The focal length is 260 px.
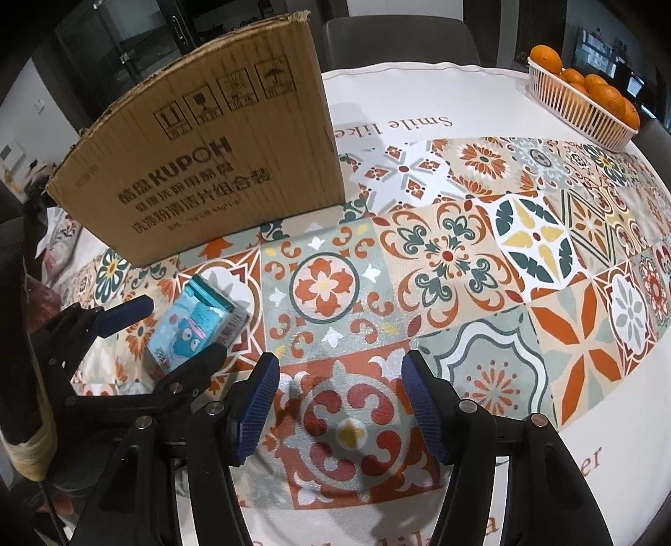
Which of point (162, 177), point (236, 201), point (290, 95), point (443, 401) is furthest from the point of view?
point (236, 201)

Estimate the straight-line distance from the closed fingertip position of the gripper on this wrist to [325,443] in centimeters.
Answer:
5.7

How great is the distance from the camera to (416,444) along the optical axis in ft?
0.419

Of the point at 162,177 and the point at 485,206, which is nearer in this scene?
the point at 162,177

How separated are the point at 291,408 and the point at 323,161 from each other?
0.162 metres

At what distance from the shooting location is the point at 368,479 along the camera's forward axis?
0.402 feet

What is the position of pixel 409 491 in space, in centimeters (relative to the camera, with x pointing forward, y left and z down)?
(11.5, -4.2, 12.0)

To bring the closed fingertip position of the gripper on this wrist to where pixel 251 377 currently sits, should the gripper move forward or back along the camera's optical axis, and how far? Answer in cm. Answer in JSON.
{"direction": "back", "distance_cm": 3.2}

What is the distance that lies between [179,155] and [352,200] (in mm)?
139

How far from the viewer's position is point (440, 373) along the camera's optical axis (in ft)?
0.468

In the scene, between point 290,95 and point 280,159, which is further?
point 280,159

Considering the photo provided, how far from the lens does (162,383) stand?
98 millimetres

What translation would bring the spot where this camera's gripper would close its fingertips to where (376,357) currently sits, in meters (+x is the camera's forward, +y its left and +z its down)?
(0.024, -0.022, 0.005)

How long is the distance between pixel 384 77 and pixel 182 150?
14.71 inches

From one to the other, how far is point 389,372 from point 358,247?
0.297ft

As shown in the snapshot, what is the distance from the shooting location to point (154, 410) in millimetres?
84

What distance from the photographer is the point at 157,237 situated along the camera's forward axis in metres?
0.186

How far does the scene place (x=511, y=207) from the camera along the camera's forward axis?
0.597 feet

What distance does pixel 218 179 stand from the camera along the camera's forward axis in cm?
15.3

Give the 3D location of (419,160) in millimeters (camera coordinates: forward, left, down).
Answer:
(218, -77, -124)

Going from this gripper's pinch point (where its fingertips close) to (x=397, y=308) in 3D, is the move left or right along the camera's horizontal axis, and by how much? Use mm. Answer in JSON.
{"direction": "right", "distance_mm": 36}

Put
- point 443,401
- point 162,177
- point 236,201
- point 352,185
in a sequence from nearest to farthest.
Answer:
point 443,401 < point 162,177 < point 236,201 < point 352,185

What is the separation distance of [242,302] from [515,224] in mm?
228

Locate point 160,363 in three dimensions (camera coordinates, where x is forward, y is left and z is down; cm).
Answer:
(14.4, 12.5, 5.2)

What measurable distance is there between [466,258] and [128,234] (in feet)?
0.923

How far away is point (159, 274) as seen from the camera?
0.699 feet
